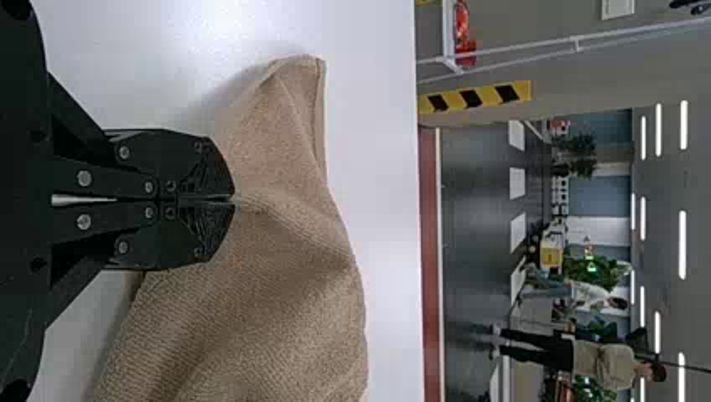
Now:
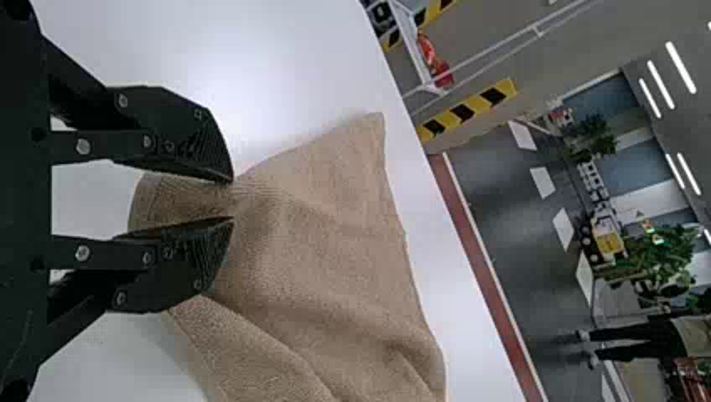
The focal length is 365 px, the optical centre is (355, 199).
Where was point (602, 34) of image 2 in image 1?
[635, 72]
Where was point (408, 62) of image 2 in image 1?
[437, 27]
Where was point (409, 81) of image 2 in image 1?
[431, 48]
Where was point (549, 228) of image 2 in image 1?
[505, 227]
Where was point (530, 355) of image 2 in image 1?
[444, 332]
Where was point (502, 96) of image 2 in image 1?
[515, 97]
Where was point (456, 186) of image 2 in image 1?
[437, 163]
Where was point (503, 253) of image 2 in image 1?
[456, 238]
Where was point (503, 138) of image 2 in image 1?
[498, 130]
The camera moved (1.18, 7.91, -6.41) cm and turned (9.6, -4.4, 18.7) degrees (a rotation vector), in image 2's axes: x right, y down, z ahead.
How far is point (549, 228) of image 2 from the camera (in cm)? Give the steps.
In image 1: (505, 227)
Lens distortion: small
With the camera's turn undone = (505, 227) rotated by (-9.6, 4.4, -18.7) degrees = (553, 233)
Parallax in y = 233 - 228 = 5 px, too small to triangulate
Estimated depth ~ 563.5 cm
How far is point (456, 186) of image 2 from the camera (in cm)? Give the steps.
In image 1: (437, 163)
Lens distortion: small
With the camera's turn undone = (437, 163) rotated by (-9.6, 4.4, -18.7) degrees = (460, 194)
Parallax in y = 194 - 186 = 8 px, too small to triangulate
Estimated depth ~ 308.5 cm
